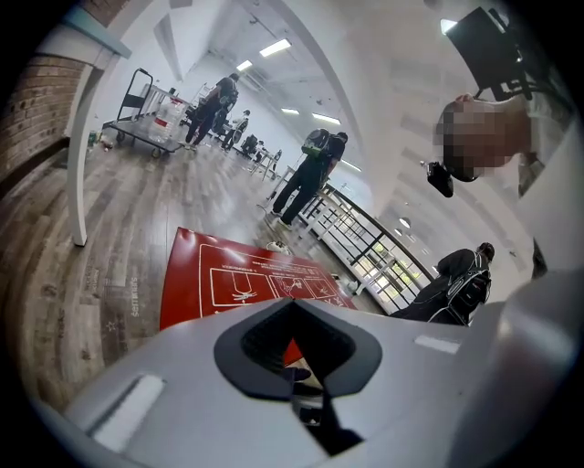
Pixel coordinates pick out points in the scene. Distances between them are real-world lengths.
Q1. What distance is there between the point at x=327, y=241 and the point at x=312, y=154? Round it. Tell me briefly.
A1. Just about 6 ft.

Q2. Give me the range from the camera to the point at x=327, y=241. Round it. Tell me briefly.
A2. Roughly 9 ft from the viewpoint.

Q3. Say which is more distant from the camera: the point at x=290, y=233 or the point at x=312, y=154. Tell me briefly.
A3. The point at x=290, y=233 lies farther out.

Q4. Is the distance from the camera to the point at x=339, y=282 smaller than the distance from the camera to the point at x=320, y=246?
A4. Yes

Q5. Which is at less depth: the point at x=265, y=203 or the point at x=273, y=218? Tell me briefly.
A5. The point at x=273, y=218, by the look of it.

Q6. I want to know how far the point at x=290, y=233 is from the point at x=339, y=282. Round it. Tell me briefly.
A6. ~3 ft

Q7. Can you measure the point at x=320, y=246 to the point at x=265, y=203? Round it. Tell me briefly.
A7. It comes to 4 ft.

